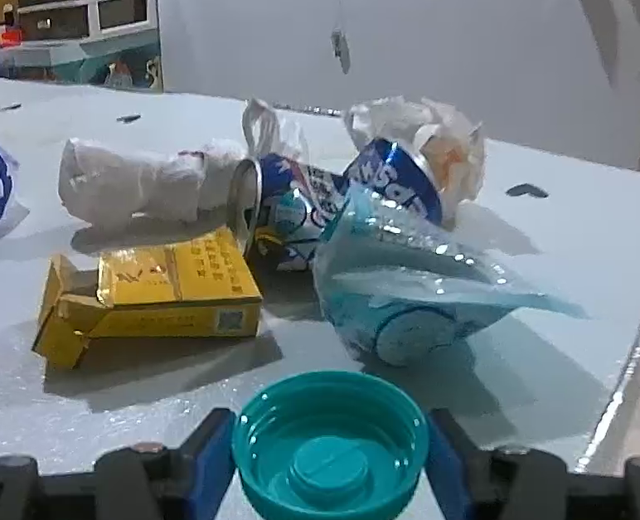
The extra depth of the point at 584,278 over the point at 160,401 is 0.060 m.
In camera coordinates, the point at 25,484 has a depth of 0.081 m.
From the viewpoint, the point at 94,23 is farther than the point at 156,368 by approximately 1.035 m.
